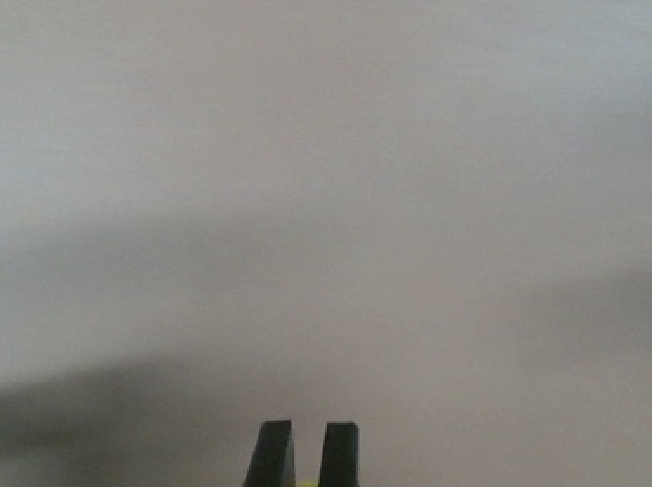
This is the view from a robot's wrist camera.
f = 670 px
Query: How far does the spot at pixel x=505, y=201 lie from the point of view of this shot, in inches?
Result: Estimated at 12.1 inches.
Query: distance from camera to the spot at pixel x=575, y=330, in inches?
Result: Approximately 12.4 inches.
Query: Depth of the spot at pixel x=168, y=322 from the viewer, in inches?
Result: Somewhere near 13.0 inches.
Query: Estimate depth: the spot at pixel x=49, y=33. (in inches)
Result: Around 12.2 inches.
